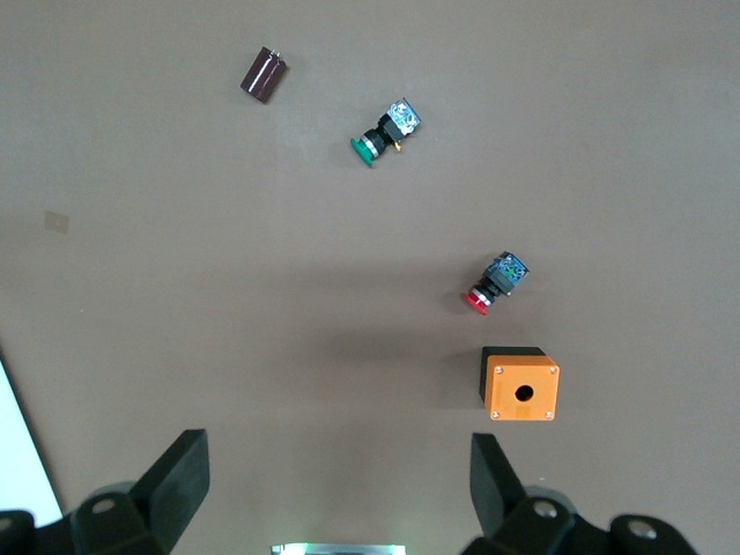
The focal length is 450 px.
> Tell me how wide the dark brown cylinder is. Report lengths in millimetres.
32mm
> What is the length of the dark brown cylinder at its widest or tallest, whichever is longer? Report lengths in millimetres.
53mm
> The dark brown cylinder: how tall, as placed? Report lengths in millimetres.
24mm
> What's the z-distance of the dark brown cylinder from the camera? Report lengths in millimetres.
492mm
